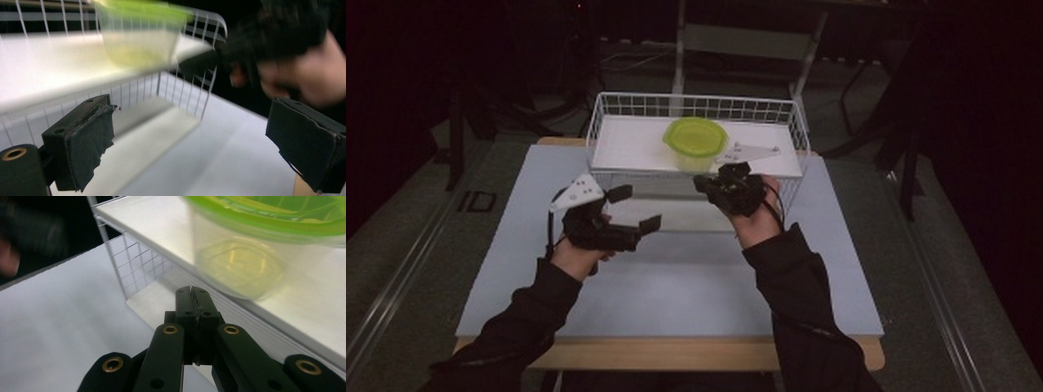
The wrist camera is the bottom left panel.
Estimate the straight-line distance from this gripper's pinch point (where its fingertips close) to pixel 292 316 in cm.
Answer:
6.9

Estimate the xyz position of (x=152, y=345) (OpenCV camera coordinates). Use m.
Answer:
(-0.007, 0.018, 0.064)

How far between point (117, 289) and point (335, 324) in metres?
0.360

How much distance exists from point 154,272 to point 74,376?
0.259 metres

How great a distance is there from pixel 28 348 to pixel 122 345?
16.5 cm

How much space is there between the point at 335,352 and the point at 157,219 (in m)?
0.184

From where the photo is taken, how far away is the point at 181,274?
400 mm

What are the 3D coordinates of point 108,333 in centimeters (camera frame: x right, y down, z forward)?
(-11.6, 7.3, 32.3)

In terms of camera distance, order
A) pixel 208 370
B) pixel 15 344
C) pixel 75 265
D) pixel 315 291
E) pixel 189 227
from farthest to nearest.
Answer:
pixel 75 265 > pixel 15 344 > pixel 208 370 > pixel 189 227 > pixel 315 291

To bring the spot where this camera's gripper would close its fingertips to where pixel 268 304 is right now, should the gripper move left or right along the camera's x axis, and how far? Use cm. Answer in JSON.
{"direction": "right", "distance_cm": 5.6}

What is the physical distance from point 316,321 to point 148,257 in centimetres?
40.0

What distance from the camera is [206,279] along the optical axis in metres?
0.142

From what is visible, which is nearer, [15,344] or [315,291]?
[315,291]

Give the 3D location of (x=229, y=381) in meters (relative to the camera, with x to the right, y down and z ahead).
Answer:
(0.021, 0.033, 0.065)

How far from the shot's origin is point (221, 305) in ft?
1.131

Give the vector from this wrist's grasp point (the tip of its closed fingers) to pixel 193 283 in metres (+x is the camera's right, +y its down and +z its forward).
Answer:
(0.035, -0.030, 0.271)

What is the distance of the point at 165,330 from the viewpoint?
7.4cm

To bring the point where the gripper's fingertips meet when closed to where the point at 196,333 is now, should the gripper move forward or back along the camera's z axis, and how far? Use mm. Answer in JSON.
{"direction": "back", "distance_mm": 30}

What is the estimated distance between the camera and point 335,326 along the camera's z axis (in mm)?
109

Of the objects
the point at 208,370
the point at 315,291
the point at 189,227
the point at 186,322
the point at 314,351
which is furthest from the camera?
the point at 208,370

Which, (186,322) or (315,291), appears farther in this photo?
(315,291)

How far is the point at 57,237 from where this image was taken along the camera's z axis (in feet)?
0.455

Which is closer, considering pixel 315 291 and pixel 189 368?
pixel 315 291

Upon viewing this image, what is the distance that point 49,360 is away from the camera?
11.51 inches

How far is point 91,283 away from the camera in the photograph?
0.404 meters

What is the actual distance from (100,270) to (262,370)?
43.7cm

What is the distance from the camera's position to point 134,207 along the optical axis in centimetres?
21.4
